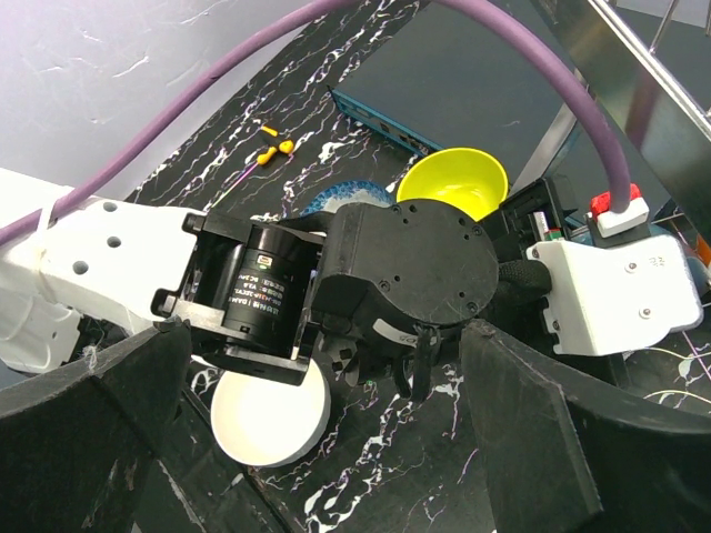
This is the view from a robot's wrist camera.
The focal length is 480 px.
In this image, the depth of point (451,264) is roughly 194mm.
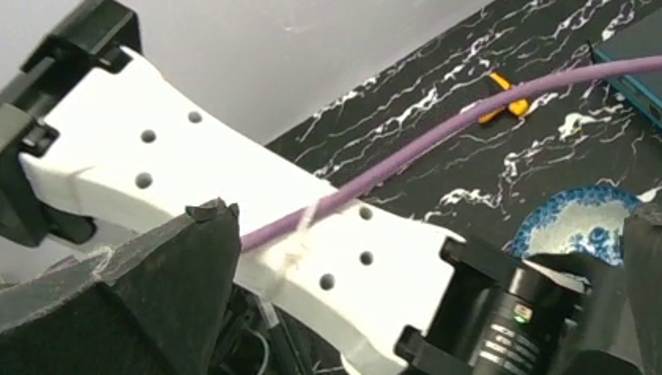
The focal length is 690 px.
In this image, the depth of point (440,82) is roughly 828mm.
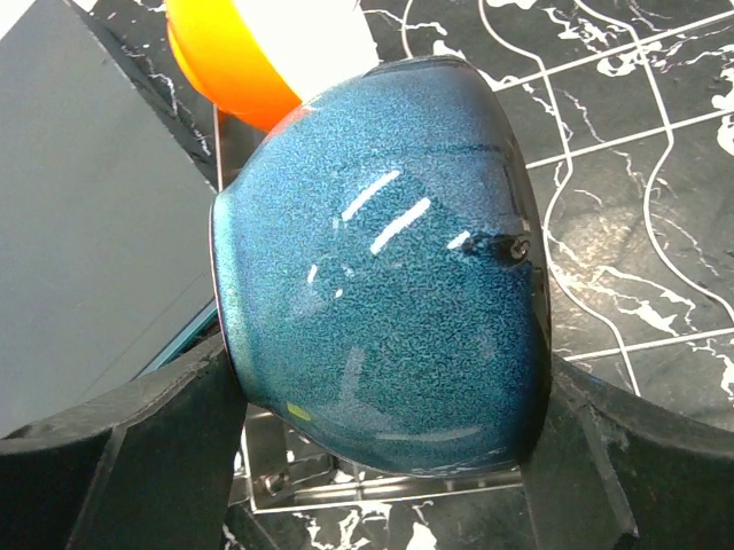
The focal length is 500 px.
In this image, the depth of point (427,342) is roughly 94mm.
